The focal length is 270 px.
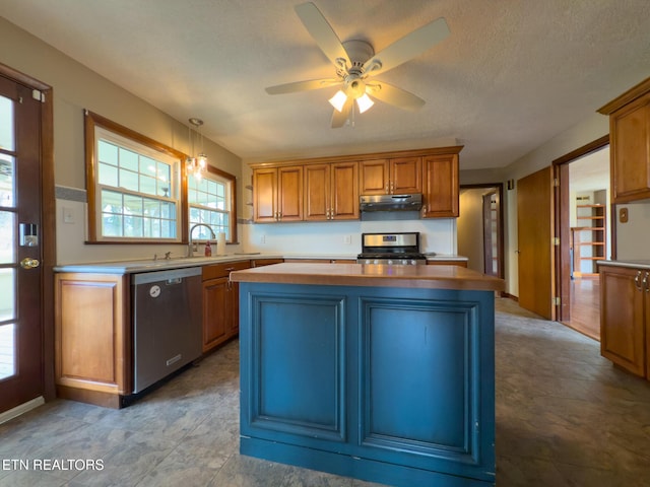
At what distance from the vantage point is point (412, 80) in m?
2.28

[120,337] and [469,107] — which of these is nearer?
[120,337]

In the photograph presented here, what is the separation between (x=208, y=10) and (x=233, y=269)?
2.10 m

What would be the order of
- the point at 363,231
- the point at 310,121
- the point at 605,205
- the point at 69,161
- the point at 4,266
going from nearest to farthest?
the point at 4,266, the point at 69,161, the point at 310,121, the point at 363,231, the point at 605,205

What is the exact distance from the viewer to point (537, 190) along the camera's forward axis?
3.83 m

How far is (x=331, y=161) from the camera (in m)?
3.61

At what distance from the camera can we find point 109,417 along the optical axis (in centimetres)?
169

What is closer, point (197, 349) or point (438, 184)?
point (197, 349)

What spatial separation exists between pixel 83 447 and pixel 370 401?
4.97ft

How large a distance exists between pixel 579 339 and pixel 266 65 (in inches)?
160

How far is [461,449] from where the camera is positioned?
1.11 m

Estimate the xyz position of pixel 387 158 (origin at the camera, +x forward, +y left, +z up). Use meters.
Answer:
(3.45, -0.79, 1.07)

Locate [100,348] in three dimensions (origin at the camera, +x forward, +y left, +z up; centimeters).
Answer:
(179, 147, -69)

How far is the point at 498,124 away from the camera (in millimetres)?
3123

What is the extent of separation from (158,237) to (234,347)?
1350 millimetres

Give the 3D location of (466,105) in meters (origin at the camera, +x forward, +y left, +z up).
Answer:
(2.67, -1.39, 1.36)

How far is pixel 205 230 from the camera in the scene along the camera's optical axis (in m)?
3.47

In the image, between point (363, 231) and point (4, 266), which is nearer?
point (4, 266)

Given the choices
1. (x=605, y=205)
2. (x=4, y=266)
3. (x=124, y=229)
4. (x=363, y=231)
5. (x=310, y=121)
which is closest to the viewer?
(x=4, y=266)

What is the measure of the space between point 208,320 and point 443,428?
208cm

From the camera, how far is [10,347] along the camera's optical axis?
1.67m

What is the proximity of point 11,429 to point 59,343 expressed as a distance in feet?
1.61

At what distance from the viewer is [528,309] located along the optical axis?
4141 millimetres
